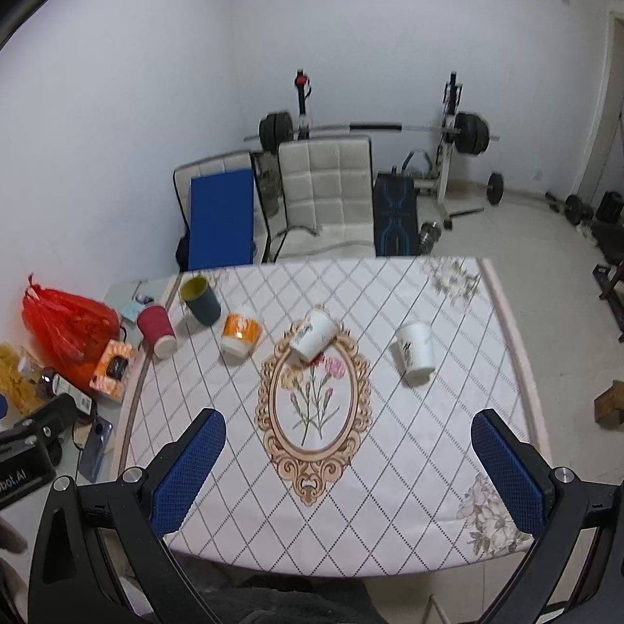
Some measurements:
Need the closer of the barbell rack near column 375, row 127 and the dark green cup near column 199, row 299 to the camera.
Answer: The dark green cup is the nearer one.
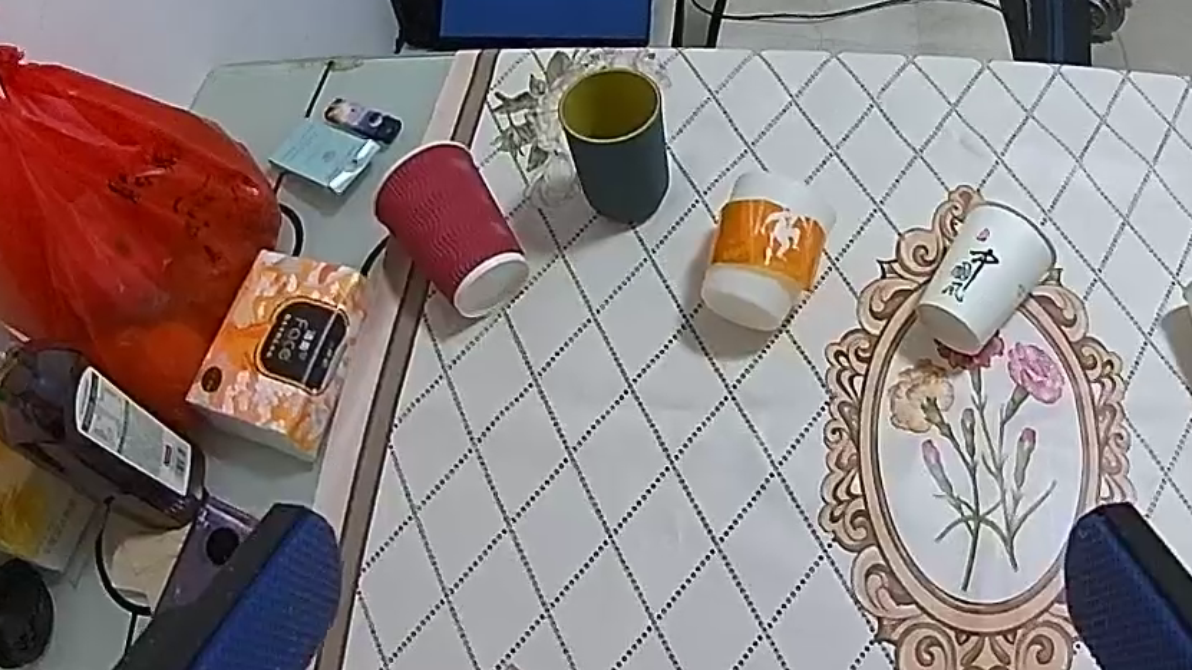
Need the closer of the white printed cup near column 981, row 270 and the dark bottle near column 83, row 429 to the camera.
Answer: The dark bottle is the nearer one.
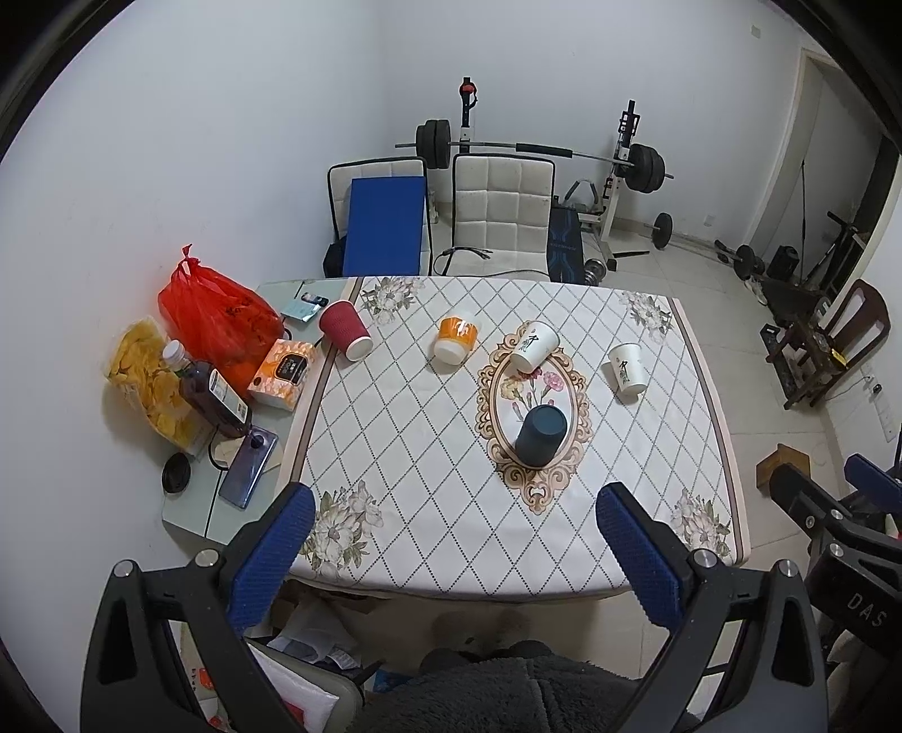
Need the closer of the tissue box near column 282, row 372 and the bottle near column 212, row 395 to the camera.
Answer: The bottle is the nearer one.
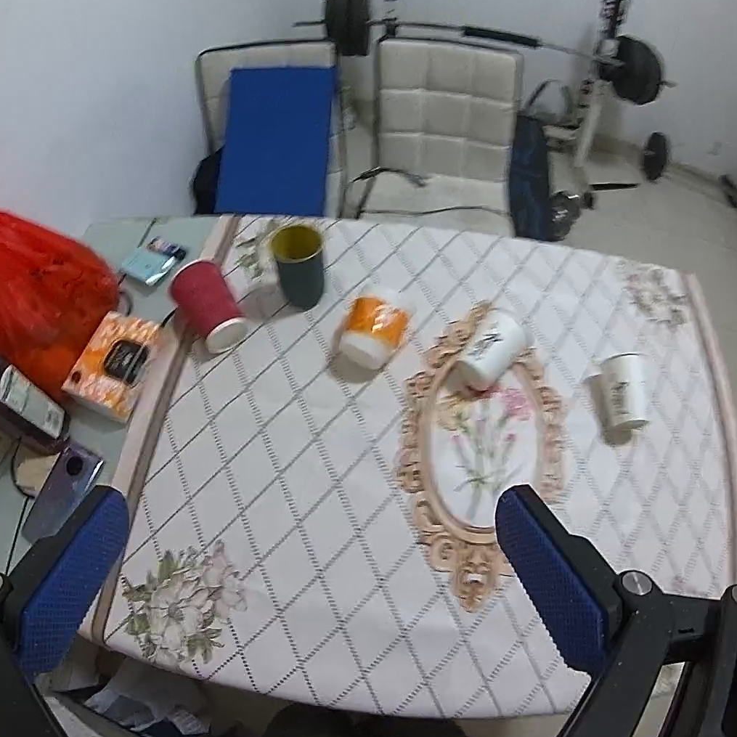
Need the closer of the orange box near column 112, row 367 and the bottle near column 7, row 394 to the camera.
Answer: The bottle is the nearer one.
